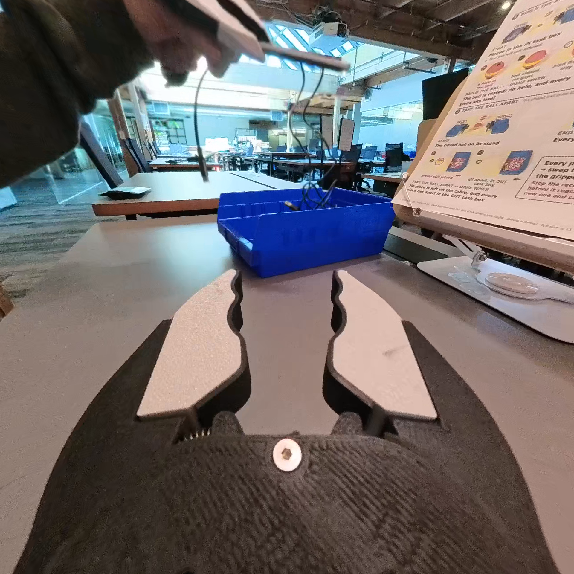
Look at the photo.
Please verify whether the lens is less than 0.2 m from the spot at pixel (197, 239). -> No.
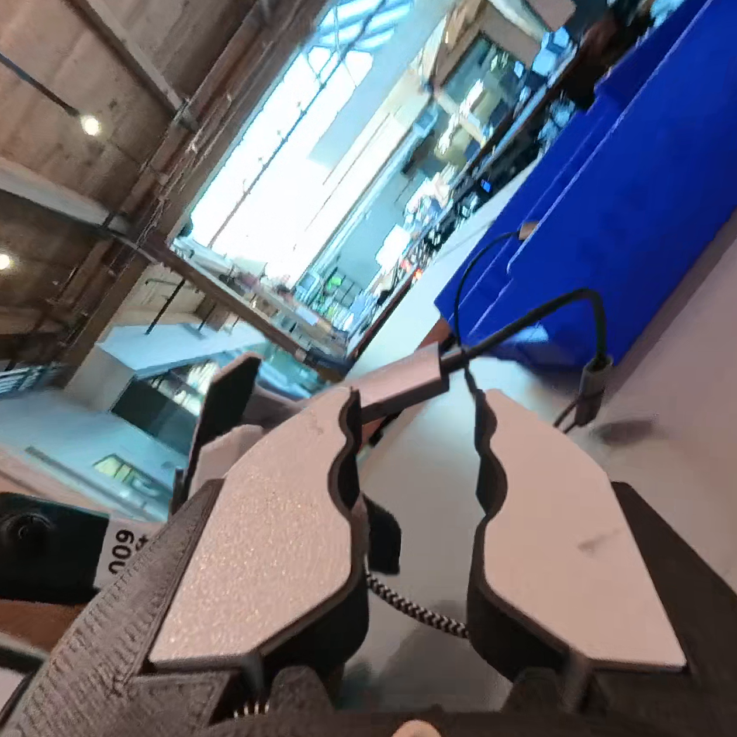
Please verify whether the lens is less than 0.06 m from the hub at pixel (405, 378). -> No.
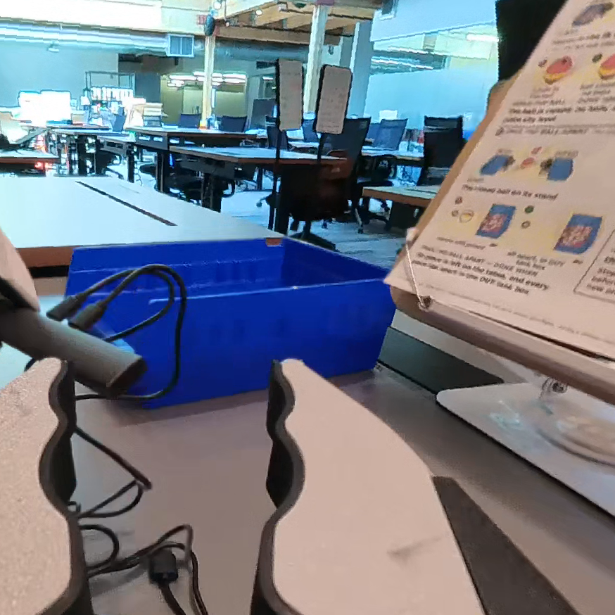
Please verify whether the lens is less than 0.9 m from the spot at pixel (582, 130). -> Yes.
